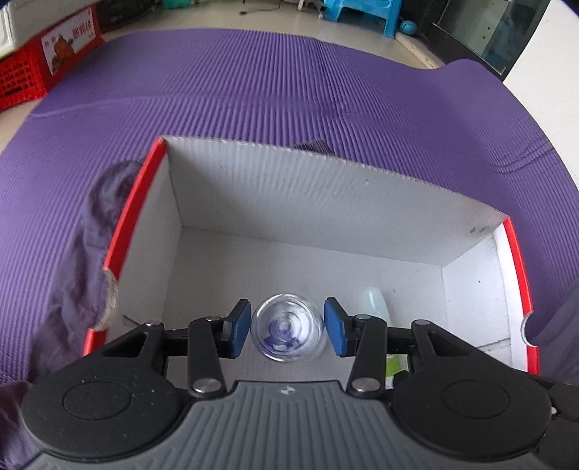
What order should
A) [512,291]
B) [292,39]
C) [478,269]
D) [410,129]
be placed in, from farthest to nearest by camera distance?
[292,39]
[410,129]
[478,269]
[512,291]

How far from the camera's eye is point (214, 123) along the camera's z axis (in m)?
0.338

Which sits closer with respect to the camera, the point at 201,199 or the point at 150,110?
the point at 201,199

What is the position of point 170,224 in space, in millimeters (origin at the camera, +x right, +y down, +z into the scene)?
(-87, -12, 188)

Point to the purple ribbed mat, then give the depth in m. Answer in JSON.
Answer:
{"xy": [289, 90], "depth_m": 0.420}

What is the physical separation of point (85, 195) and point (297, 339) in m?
0.282

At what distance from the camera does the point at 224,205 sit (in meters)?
0.197

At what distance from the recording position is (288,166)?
0.160 m

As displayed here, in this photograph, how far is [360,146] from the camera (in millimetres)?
371

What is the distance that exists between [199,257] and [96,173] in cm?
19.2

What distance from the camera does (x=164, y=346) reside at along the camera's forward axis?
0.085 metres

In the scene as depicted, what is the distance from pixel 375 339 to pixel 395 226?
5.59 inches

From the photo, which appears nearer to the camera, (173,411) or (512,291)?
(173,411)

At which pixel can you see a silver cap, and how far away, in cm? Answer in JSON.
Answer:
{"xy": [287, 331], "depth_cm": 14.7}

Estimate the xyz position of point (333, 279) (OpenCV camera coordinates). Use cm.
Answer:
(4.1, 3.5, 23.6)

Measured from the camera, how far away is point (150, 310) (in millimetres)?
159

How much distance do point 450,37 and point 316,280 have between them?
46.74 inches

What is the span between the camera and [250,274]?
0.732ft

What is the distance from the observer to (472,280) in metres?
0.212
